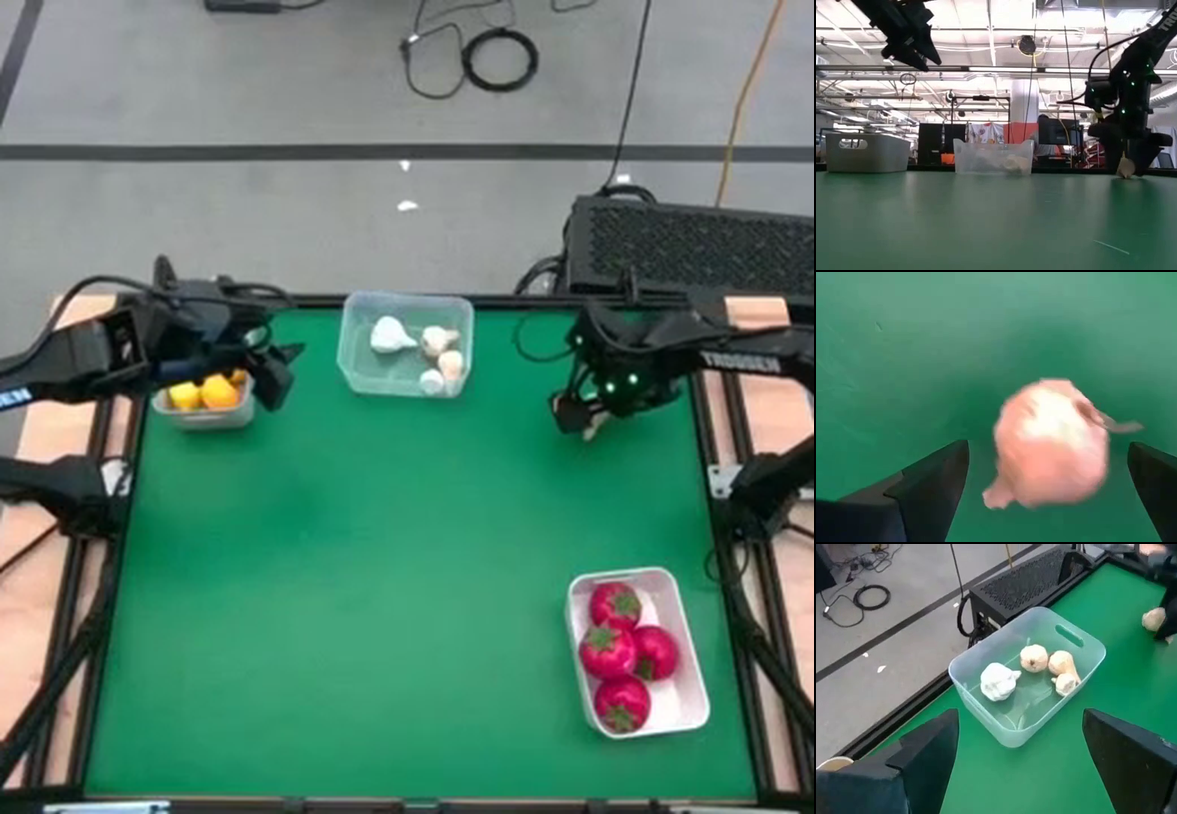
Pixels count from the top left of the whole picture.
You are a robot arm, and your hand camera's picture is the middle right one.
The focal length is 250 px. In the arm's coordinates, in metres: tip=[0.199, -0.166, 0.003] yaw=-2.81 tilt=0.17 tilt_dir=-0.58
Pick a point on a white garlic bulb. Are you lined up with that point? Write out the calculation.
White garlic bulb: at (1049, 444)
Going straight down, the gripper lands at: (1050, 450)
Gap right in the image ≈ -0.001 m
Gap up in the image ≈ 0.011 m
Image right, in the arm's axes = (cos(yaw), sin(yaw)) = (cos(-2.81), sin(-2.81)) = (-0.946, -0.326)
Image up, in the arm's axes = (-sin(yaw), cos(yaw)) = (0.326, -0.946)
Move = gap right · image right + gap up · image up = -0.001 · (-0.946, -0.326) + 0.011 · (0.326, -0.946) = (0.005, -0.010) m
Target = tip + move = (0.199, -0.166) + (0.005, -0.010) = (0.204, -0.176) m
Length of the move = √(0.005² + (-0.010)²) = 0.011 m
Lined up (within 0.02 m)? 0.011 < 0.02, so yes
